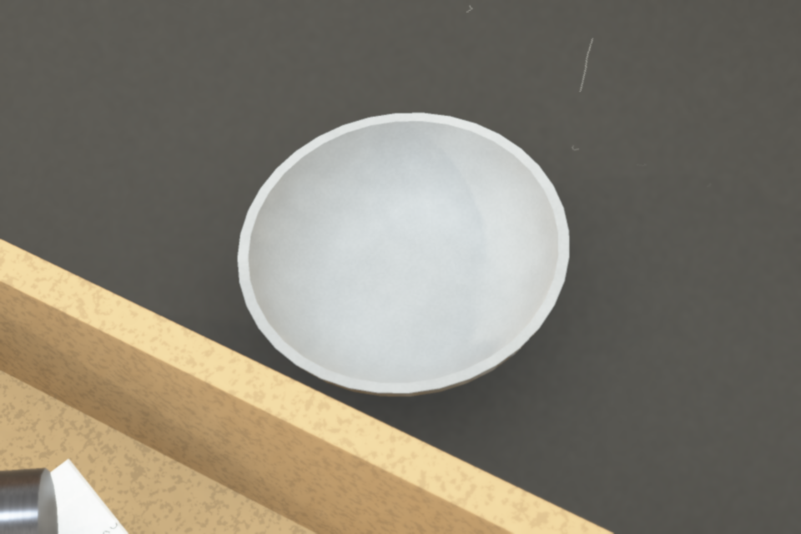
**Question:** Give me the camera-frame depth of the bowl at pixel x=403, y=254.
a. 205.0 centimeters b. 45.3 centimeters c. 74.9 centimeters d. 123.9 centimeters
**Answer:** b. 45.3 centimeters

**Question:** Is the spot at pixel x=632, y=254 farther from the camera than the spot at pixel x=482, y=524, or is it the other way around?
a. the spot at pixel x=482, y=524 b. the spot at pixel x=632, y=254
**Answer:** b. the spot at pixel x=632, y=254

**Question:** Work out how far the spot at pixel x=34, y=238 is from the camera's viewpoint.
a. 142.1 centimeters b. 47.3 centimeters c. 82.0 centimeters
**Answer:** b. 47.3 centimeters

